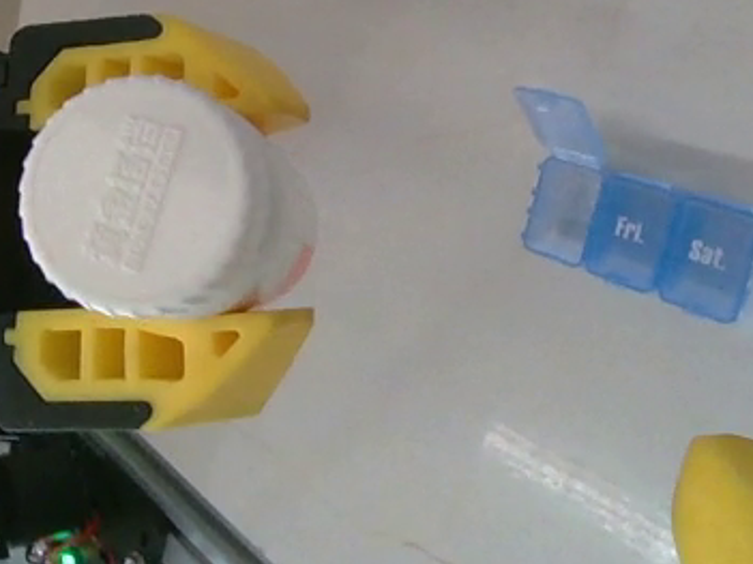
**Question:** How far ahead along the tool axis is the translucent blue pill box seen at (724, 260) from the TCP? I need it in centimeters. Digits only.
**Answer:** 16.8

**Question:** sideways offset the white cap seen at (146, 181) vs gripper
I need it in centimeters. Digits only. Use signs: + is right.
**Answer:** -2.9

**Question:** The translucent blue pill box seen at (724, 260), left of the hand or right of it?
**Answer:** right

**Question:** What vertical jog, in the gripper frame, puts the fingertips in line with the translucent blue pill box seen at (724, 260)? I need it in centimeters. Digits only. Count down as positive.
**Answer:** 8.0

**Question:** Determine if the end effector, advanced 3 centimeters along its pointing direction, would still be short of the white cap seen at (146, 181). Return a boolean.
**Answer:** True

